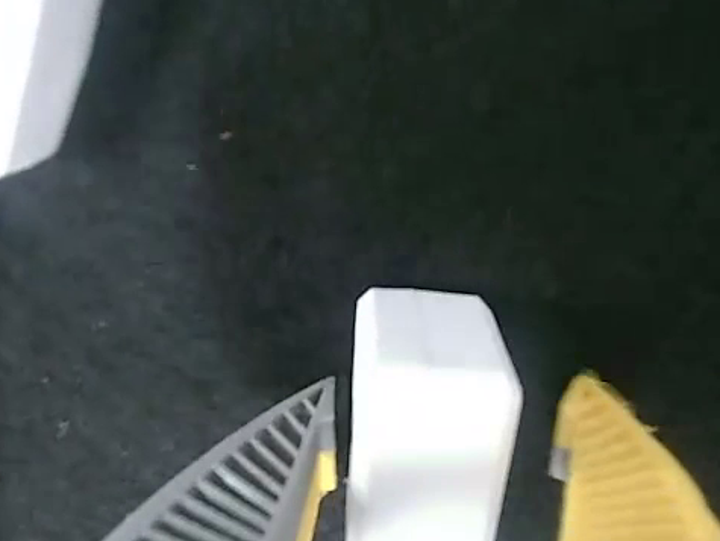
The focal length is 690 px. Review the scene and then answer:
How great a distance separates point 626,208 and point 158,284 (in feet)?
0.274

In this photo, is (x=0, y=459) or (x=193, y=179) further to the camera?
(x=0, y=459)

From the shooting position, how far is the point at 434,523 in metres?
0.113

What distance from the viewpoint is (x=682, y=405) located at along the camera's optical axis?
131mm

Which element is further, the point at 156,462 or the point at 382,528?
the point at 156,462

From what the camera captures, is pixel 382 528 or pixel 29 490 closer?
pixel 382 528

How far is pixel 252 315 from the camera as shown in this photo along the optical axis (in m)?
0.127

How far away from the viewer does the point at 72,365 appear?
131 millimetres

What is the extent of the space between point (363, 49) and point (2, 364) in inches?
3.48

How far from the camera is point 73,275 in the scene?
125 millimetres

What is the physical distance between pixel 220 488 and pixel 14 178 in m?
0.064

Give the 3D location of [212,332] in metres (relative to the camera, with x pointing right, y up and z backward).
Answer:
(-0.027, -0.012, -0.128)

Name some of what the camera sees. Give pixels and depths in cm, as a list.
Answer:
- white plug [429,455]: 10.8 cm

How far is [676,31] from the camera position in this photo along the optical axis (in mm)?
108

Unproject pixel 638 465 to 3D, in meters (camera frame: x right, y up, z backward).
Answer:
(0.041, -0.029, -0.100)

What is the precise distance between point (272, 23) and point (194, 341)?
58mm

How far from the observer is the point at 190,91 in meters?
0.113

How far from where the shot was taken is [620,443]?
105 millimetres
